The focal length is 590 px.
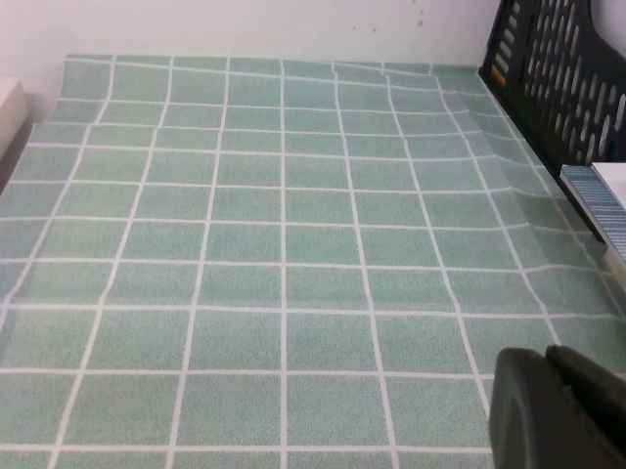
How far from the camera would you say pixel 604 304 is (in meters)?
0.342

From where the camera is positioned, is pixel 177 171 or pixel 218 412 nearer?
pixel 218 412

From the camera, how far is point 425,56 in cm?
56.3

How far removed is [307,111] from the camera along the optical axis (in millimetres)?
492

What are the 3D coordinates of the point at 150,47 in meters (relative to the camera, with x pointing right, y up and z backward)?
(-0.148, 0.173, -0.539)

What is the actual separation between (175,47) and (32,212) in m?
0.230

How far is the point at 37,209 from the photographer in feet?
1.255

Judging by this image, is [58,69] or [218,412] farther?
[58,69]

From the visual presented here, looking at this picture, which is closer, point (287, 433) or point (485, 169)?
point (287, 433)

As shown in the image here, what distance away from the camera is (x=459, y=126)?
0.484 meters

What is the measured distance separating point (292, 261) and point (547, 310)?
0.148 m

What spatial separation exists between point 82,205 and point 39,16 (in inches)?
8.96

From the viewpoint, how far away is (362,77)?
541mm

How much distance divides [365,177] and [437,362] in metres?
0.164

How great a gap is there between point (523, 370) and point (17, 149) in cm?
47.7

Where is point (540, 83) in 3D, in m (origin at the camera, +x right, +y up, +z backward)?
(0.175, 0.122, -0.467)

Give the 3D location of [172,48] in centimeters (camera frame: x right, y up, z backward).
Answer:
(-12.9, 17.3, -54.0)

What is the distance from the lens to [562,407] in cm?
9.0

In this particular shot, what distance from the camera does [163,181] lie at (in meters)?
0.412

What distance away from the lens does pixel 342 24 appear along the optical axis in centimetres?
53.7

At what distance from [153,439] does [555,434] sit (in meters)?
0.221
